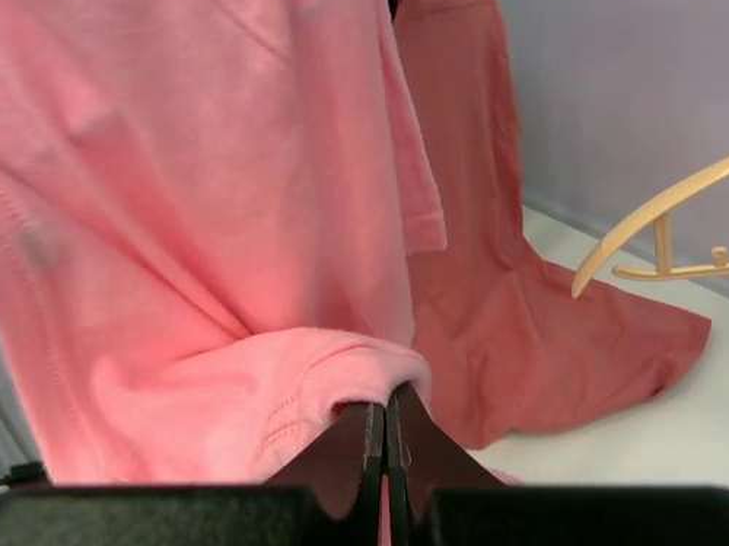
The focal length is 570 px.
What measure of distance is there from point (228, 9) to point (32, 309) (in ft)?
0.384

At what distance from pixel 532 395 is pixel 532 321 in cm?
11.9

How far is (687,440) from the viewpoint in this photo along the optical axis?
1.969 ft

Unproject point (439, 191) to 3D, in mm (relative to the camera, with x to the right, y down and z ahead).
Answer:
(85, -92, 651)

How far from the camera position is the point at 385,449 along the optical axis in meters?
0.094

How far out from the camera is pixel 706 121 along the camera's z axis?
67.3 cm

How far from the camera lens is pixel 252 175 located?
0.201 m

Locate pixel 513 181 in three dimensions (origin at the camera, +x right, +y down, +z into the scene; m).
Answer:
(0.198, -0.121, 0.755)

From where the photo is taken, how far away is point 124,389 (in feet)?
0.672

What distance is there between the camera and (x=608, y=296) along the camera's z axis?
0.752 metres

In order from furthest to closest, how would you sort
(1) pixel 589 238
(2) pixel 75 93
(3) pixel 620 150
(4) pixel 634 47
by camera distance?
(1) pixel 589 238
(3) pixel 620 150
(4) pixel 634 47
(2) pixel 75 93

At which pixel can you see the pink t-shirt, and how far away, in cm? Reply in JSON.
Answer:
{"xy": [210, 245], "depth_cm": 20.5}

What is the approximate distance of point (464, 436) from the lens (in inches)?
24.43

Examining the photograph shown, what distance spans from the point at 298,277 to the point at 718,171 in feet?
0.808

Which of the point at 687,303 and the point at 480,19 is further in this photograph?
the point at 687,303

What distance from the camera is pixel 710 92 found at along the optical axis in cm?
65.2

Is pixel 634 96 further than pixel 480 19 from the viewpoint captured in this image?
Yes

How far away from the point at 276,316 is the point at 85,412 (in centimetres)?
7.6
